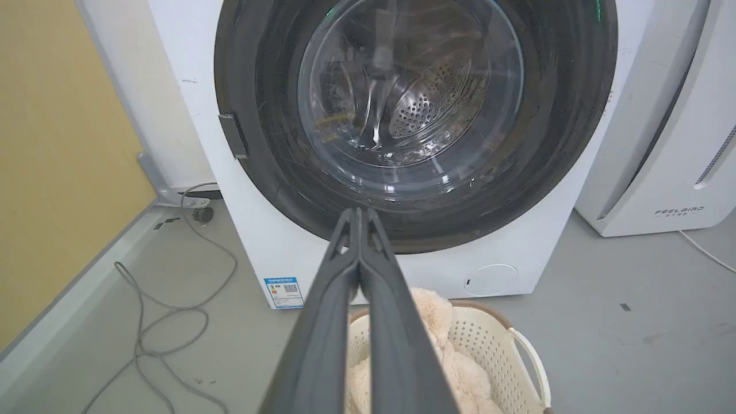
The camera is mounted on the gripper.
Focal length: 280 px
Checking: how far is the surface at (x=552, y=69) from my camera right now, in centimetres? Looks like 32.5 cm.
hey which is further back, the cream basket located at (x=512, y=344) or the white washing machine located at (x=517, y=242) The white washing machine is the farther one.
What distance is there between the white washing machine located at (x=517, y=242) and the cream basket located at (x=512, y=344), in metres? Estimated: 0.187 m.
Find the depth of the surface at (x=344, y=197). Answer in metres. Roughly 0.449 m from the viewpoint.
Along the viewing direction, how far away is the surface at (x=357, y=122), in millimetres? 436 mm, roughly.
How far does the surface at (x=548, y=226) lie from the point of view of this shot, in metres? It's roughly 0.510 m from the lens.
